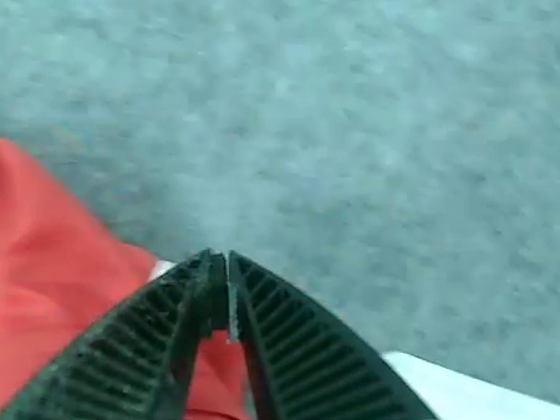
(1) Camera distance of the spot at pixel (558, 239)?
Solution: About 18.7 cm
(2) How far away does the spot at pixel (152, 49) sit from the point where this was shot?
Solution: About 15.5 cm
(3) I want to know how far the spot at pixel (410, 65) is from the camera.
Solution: About 17.0 cm
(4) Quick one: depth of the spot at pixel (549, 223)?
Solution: About 18.5 cm
